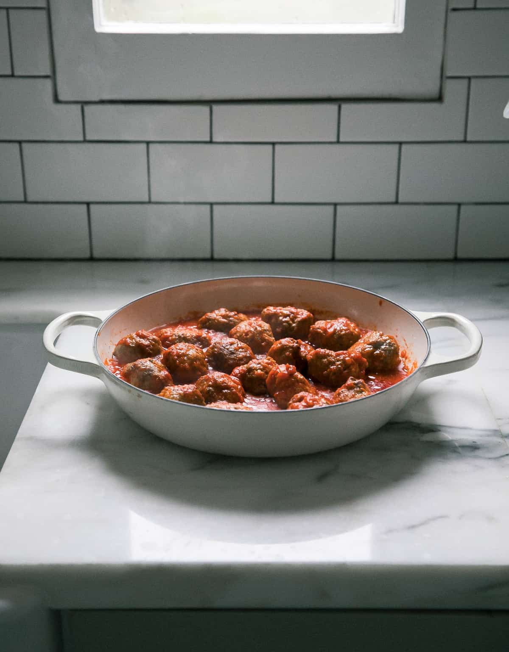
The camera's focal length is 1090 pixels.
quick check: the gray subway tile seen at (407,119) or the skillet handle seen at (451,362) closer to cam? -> The skillet handle, I think.
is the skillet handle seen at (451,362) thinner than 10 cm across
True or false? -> true
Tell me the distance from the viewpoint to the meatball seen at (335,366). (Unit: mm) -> I'd estimate 974 mm.
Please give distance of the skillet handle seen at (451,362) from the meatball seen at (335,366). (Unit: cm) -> They're about 10.3 cm apart.
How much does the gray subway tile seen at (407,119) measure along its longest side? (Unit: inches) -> Probably 6.0 in.
